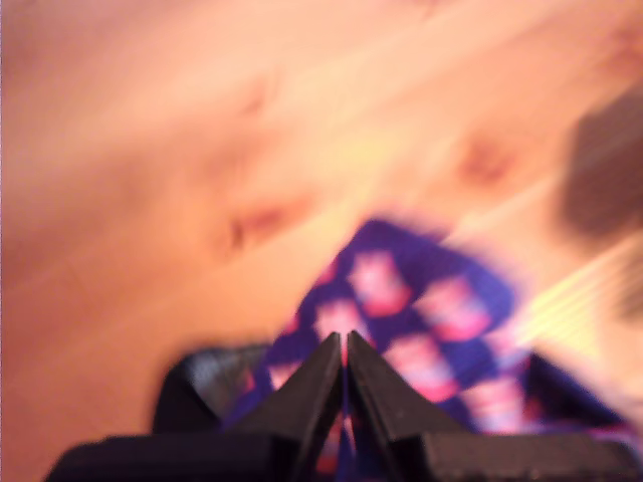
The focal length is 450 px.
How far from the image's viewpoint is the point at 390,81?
264mm

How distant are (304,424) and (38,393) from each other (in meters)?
0.165

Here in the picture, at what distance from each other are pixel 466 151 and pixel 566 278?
0.266ft

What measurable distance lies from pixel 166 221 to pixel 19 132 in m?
0.116

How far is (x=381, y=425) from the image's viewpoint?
0.082 m

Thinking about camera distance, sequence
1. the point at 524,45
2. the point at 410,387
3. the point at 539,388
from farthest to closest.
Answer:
the point at 524,45 > the point at 539,388 > the point at 410,387

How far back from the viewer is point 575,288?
0.201 metres

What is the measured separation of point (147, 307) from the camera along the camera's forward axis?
8.19 inches

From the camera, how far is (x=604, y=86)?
25.4cm

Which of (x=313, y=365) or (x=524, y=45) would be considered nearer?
(x=313, y=365)

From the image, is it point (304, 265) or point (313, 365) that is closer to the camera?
point (313, 365)

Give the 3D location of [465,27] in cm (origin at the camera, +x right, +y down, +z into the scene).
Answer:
(8.2, -13.8, 28.2)

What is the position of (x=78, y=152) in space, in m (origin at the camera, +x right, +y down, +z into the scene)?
(-0.140, -0.054, 0.253)

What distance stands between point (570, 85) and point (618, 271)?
0.114 metres

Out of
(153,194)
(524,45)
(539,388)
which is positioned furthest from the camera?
(524,45)

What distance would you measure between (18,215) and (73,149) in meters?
0.046

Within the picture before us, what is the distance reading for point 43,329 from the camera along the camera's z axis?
20.6 cm

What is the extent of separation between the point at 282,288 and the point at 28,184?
0.154 m

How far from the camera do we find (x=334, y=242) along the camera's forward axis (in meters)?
0.218

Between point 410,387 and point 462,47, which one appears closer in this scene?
point 410,387

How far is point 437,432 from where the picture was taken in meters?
0.078

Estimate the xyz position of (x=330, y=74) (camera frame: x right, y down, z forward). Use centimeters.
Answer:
(-0.2, -10.4, 27.0)

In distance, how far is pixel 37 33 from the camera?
304 mm
